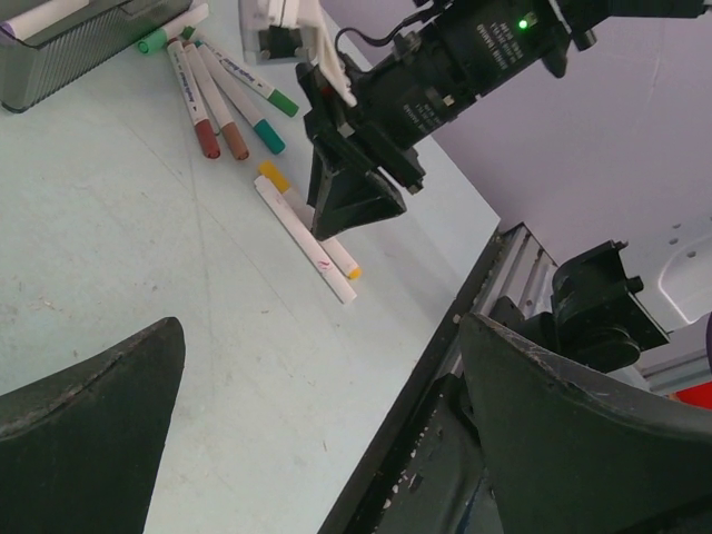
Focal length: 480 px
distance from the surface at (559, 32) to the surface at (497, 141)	17 in
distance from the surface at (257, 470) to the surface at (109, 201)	7 in
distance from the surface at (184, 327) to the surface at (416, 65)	8 in
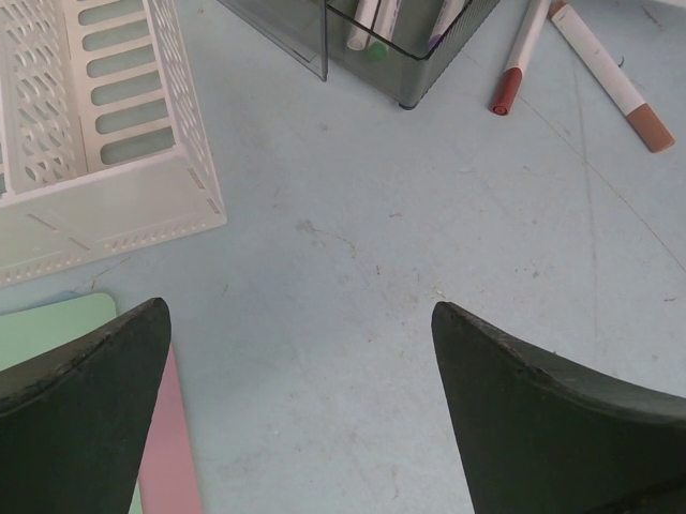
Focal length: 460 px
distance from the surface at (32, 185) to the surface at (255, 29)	8 in
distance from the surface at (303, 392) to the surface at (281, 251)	3 in
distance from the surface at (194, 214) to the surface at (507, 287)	7 in
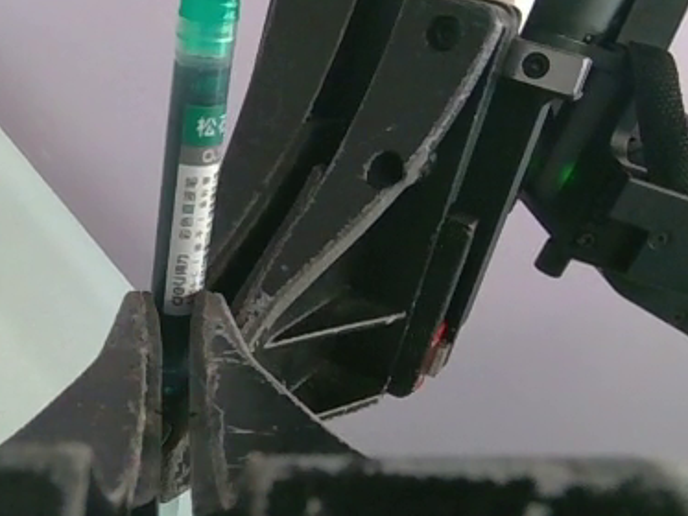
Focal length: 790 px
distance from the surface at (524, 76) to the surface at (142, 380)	5 in
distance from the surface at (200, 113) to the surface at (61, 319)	19 in
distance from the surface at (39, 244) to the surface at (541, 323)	16 in
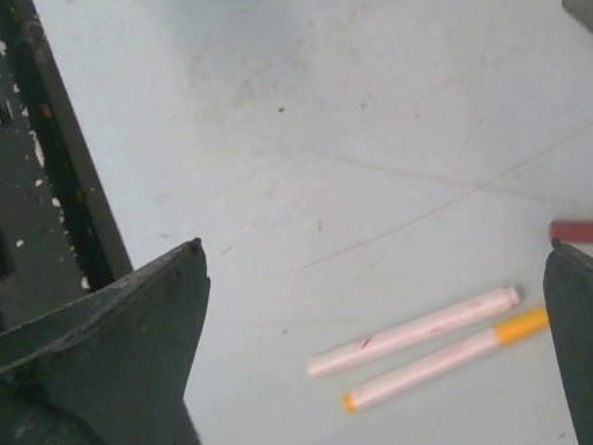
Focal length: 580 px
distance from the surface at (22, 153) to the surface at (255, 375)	8 in
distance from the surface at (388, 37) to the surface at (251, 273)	6 in
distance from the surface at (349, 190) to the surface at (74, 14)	8 in
